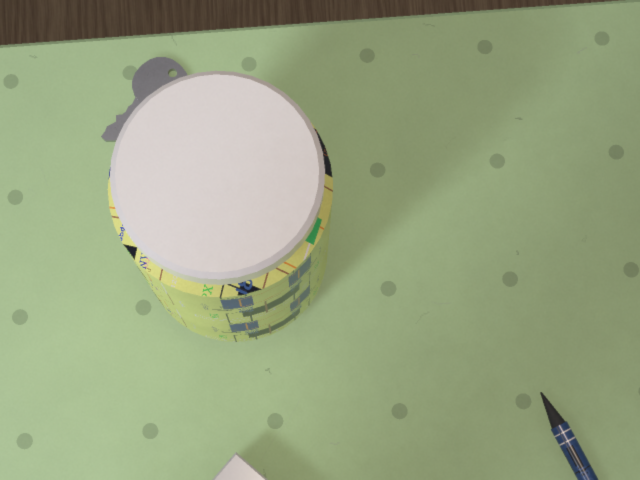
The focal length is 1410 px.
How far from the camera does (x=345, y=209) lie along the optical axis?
61.5 centimetres

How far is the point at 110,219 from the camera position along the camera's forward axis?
2.011 ft

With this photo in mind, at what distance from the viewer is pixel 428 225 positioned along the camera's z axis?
2.015 feet

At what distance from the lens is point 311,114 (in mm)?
624

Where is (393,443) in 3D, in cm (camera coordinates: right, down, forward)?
(3.1, 8.6, 59.5)

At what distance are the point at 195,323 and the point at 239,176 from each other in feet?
0.363

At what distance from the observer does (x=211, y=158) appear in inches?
18.51

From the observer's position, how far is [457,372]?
1.974 ft

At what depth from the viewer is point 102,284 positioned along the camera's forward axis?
607 millimetres

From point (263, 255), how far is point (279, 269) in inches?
0.71

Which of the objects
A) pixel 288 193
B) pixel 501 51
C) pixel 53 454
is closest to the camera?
pixel 288 193

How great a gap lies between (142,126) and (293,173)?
5.3 cm

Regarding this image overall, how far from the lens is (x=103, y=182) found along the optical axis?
0.616m

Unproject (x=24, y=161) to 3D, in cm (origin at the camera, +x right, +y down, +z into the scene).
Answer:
(-13.0, -3.4, 61.8)

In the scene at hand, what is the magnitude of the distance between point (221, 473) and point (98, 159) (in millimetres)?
150

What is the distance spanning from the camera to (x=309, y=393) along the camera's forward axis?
59.9 cm

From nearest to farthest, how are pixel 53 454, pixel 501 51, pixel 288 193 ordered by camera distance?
1. pixel 288 193
2. pixel 53 454
3. pixel 501 51

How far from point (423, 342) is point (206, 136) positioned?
175mm

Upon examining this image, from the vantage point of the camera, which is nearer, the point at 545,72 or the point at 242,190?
the point at 242,190

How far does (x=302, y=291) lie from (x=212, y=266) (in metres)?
0.088

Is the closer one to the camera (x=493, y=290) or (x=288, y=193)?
(x=288, y=193)

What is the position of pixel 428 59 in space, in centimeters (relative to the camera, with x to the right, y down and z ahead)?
(4.8, -8.1, 62.9)
